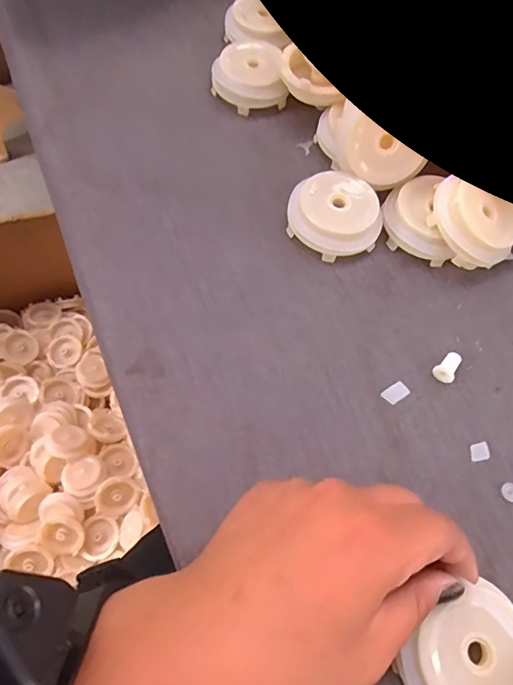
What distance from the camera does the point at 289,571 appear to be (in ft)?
0.507

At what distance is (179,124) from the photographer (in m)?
0.320

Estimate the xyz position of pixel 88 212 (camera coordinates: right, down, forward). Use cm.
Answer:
(-10.2, -7.9, 28.3)

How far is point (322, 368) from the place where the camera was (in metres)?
0.253

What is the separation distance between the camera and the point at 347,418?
0.804 ft

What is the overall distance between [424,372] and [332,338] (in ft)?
0.177

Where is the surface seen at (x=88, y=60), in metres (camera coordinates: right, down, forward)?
(-0.124, -0.209, 0.343)

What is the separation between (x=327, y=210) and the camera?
0.278 meters

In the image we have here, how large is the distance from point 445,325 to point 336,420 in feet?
0.291

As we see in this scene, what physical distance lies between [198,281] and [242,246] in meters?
0.037

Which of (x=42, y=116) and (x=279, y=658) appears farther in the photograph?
(x=42, y=116)

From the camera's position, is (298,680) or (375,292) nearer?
(298,680)

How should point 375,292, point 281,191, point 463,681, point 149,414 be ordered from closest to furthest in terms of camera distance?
1. point 463,681
2. point 149,414
3. point 375,292
4. point 281,191

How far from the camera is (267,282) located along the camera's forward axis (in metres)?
0.277

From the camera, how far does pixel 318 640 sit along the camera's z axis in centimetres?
14.4

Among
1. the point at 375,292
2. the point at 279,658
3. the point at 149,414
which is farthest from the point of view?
the point at 375,292

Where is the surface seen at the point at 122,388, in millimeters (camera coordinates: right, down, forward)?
(-72, 24, 248)

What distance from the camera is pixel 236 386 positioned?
24.8 cm

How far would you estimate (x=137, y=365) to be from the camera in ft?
0.817

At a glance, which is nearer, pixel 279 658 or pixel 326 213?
pixel 279 658

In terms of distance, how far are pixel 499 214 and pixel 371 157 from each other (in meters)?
0.083

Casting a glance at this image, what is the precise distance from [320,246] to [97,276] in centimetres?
13.2

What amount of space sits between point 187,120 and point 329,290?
16.1cm
